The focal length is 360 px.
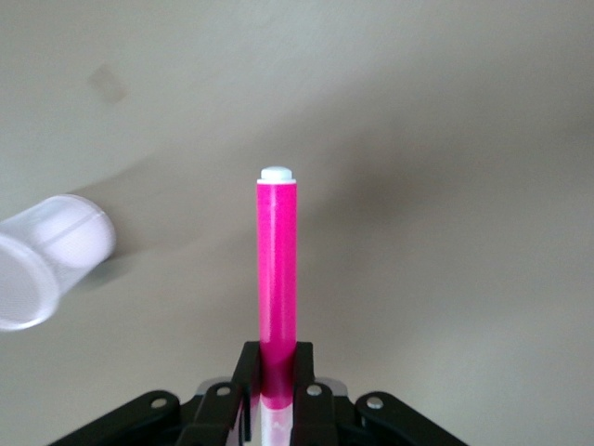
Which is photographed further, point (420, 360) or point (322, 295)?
point (420, 360)

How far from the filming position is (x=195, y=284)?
15.38 inches

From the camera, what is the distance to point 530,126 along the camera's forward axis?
30.5 cm

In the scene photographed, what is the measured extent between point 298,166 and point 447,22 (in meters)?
0.164

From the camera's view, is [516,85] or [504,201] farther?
[504,201]

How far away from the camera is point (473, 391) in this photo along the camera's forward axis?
0.437m

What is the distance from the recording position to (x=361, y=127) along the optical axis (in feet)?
1.026

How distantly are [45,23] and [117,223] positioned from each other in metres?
0.178

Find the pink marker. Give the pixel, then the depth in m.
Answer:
[277, 268], 0.139 m

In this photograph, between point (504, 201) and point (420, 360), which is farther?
point (420, 360)

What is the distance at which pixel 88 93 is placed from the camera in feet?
1.021

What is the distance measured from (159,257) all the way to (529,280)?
38.6cm

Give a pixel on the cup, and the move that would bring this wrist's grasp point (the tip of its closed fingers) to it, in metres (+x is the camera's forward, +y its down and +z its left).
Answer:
[46,261], offset (0.120, -0.035, 0.191)

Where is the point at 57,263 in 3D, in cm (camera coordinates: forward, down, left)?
(29.1, 3.0, 19.8)

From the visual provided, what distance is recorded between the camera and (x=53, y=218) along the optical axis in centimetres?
32.0

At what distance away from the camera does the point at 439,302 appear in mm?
385

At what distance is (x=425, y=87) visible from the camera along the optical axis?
0.297 meters

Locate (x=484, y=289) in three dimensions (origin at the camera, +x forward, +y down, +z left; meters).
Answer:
(0.375, 0.065, -0.194)

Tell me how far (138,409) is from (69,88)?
30.9 cm
